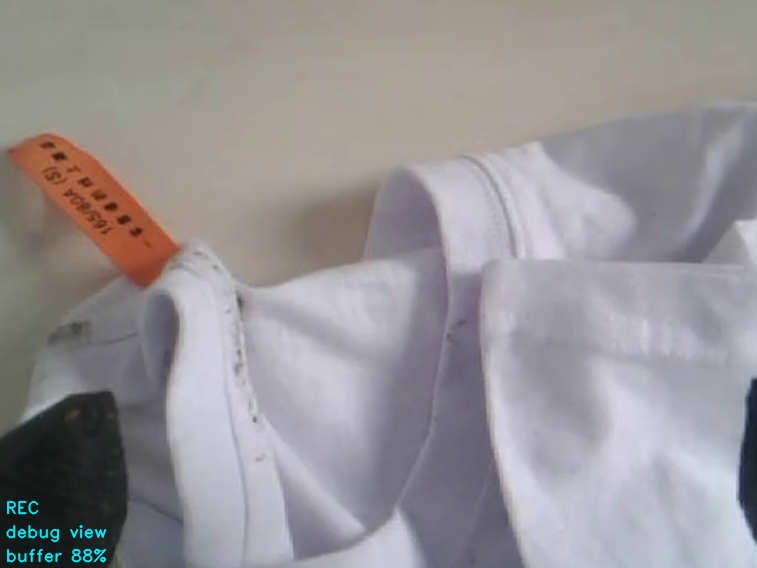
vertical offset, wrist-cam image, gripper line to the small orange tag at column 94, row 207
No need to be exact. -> 1 cm up
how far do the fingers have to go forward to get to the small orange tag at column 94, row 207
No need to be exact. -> approximately 8 cm
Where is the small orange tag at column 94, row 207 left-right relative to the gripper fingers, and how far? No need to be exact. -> 8 cm to the left
